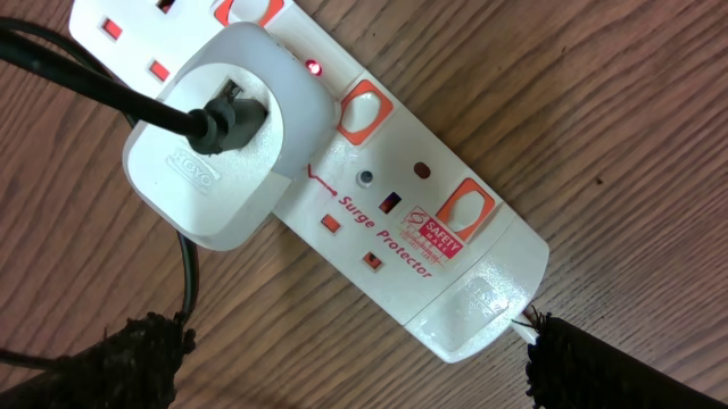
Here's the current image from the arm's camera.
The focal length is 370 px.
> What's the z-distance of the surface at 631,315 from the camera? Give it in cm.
about 16.9 centimeters
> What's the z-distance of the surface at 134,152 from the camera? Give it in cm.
about 11.1 centimeters
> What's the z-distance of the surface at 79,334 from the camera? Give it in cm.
about 19.9 centimeters
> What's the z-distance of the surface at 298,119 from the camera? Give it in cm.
about 10.4 centimeters
